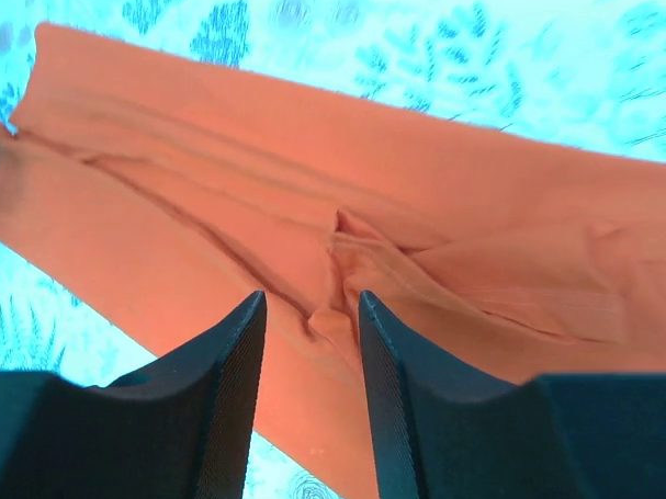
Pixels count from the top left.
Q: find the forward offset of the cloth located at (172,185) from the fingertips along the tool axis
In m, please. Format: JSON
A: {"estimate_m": 0.157}
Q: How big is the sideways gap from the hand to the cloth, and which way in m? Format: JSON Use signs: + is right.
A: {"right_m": -0.105}
